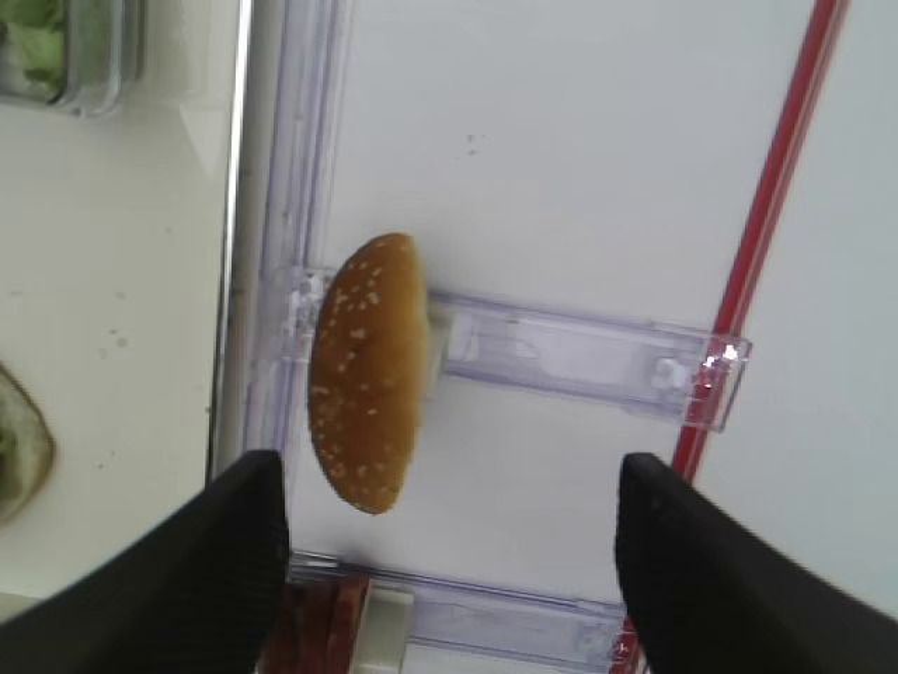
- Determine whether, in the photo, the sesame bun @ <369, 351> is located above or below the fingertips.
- above
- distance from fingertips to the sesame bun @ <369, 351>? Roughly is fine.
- about 8 cm
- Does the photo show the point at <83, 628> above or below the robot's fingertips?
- below
